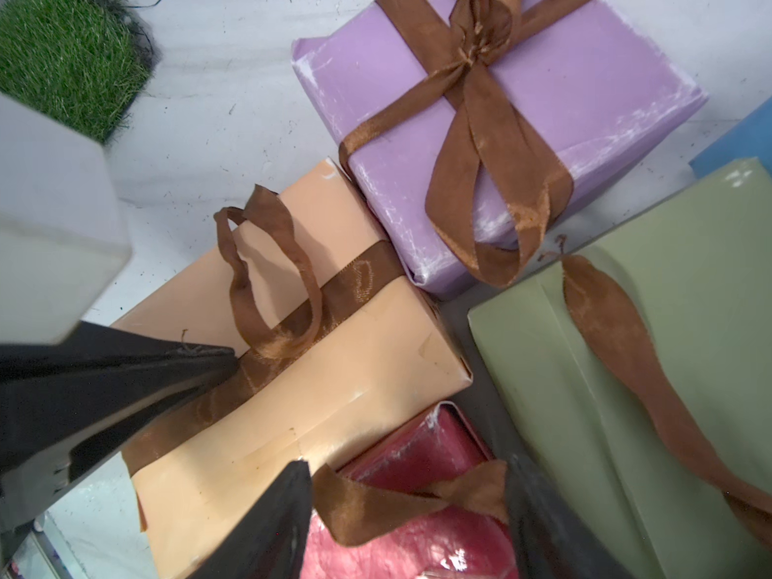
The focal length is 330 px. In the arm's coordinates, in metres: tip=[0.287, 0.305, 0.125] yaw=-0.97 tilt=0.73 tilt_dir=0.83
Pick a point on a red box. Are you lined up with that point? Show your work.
Red box: at (451, 550)
Going straight down, the gripper lands at: (422, 454)
Offset right in the image ~ 0.010 m
Offset up in the image ~ -0.030 m
Image right, in the arm's axes = (cos(yaw), sin(yaw)) = (cos(-0.97), sin(-0.97)) = (0.565, -0.825)
Image up, in the arm's axes = (-sin(yaw), cos(yaw)) = (0.825, 0.565)
Move = offset right * image right + offset up * image up = 0.010 * (0.565, -0.825) + (-0.030) * (0.825, 0.565) = (-0.019, -0.025) m
Target = tip + move = (0.287, 0.305) + (-0.019, -0.025) = (0.268, 0.280) m
Distance to move = sqrt((-0.019)**2 + (-0.025)**2) = 0.031 m
Lined up (within 0.02 m)? 0.031 >= 0.02, so no
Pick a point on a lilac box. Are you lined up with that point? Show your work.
Lilac box: at (588, 78)
Going straight down, the gripper lands at: (422, 454)
Offset right in the image ~ 0.071 m
Offset up in the image ~ 0.138 m
Image right, in the arm's axes = (cos(yaw), sin(yaw)) = (cos(-0.97), sin(-0.97)) = (0.565, -0.825)
Image up, in the arm's axes = (-sin(yaw), cos(yaw)) = (0.825, 0.565)
Move = offset right * image right + offset up * image up = 0.071 * (0.565, -0.825) + 0.138 * (0.825, 0.565) = (0.154, 0.019) m
Target = tip + move = (0.287, 0.305) + (0.154, 0.019) = (0.441, 0.324) m
Distance to move = sqrt(0.154**2 + 0.019**2) = 0.155 m
Lined up (within 0.02 m)? 0.155 >= 0.02, so no
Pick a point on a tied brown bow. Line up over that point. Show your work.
Tied brown bow: at (493, 140)
Going straight down, the gripper lands at: (422, 454)
Offset right in the image ~ 0.031 m
Offset up in the image ~ 0.113 m
Image right, in the arm's axes = (cos(yaw), sin(yaw)) = (cos(-0.97), sin(-0.97)) = (0.565, -0.825)
Image up, in the arm's axes = (-sin(yaw), cos(yaw)) = (0.825, 0.565)
Move = offset right * image right + offset up * image up = 0.031 * (0.565, -0.825) + 0.113 * (0.825, 0.565) = (0.111, 0.038) m
Target = tip + move = (0.287, 0.305) + (0.111, 0.038) = (0.398, 0.343) m
Distance to move = sqrt(0.111**2 + 0.038**2) = 0.117 m
Lined up to begin with (within 0.02 m)? 0.117 >= 0.02, so no
